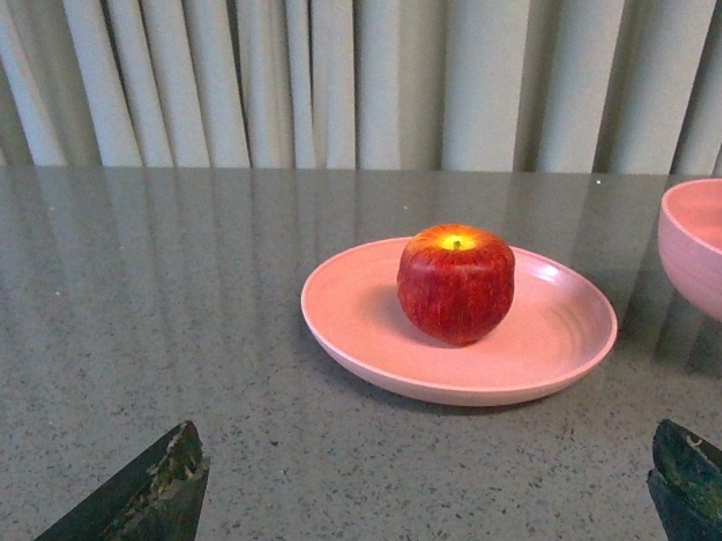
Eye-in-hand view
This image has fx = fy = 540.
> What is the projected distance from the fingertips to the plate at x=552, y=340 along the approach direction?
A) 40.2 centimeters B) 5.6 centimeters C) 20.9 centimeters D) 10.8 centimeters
C
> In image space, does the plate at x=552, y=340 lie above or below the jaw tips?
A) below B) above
B
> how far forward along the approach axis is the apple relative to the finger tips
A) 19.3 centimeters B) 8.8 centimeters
A
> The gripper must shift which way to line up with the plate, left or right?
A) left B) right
B
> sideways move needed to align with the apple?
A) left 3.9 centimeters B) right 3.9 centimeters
B
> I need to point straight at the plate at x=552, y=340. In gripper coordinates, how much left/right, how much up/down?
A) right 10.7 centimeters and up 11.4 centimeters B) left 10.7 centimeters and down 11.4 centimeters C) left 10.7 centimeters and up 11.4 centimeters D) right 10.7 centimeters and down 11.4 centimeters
D
